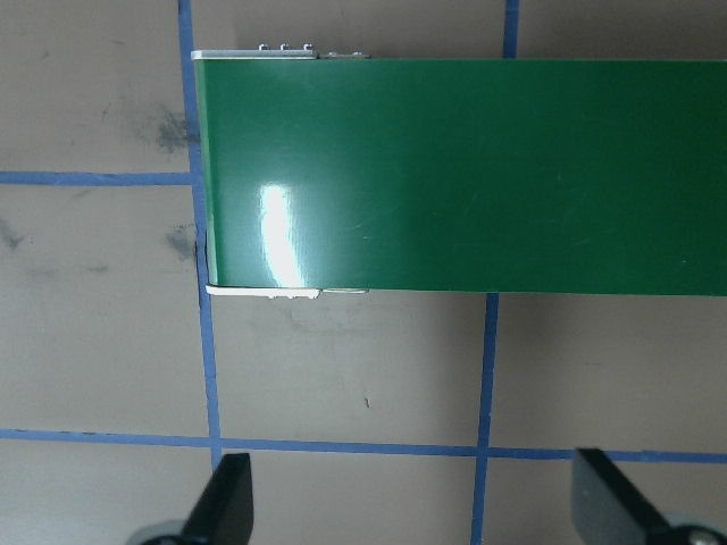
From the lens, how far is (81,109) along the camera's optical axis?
415mm

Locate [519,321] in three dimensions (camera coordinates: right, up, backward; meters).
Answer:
(0.126, -0.042, -0.438)

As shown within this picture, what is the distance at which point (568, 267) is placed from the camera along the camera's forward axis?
13.97 inches

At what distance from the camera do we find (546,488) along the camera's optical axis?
0.474 meters

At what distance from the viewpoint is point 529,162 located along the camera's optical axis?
34.2 cm

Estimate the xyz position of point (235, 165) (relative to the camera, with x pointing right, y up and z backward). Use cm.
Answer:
(-8.9, 7.1, -35.2)

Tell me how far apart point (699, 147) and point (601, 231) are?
0.079m

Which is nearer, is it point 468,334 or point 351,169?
point 351,169

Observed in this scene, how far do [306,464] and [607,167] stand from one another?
1.156 ft

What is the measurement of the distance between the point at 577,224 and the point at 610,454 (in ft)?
0.774

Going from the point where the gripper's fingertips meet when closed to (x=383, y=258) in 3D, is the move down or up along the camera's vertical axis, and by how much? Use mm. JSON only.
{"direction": "up", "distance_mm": 68}

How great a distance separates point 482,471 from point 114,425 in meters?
0.338

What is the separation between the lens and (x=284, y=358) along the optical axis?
45.6 centimetres

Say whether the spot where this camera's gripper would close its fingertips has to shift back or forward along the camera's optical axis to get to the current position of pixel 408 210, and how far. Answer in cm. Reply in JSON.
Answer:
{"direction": "forward", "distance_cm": 19.2}

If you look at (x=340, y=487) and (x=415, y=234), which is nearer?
(x=415, y=234)

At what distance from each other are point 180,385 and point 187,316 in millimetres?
66

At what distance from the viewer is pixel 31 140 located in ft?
1.388

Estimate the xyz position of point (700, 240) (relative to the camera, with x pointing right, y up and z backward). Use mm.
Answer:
(221, 21, -349)

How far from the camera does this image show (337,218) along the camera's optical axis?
356mm

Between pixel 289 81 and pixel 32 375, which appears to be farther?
pixel 32 375

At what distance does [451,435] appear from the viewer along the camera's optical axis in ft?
1.527

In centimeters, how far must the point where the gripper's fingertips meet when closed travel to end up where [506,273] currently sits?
22.1

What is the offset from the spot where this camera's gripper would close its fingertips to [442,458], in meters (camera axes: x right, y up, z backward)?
(0.054, -0.109, -0.311)

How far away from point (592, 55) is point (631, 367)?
253mm

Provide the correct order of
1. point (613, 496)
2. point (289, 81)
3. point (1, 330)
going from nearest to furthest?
point (613, 496)
point (289, 81)
point (1, 330)

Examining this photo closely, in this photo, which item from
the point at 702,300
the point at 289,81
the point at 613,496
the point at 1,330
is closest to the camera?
the point at 613,496

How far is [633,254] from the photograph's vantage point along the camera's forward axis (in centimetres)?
35.2
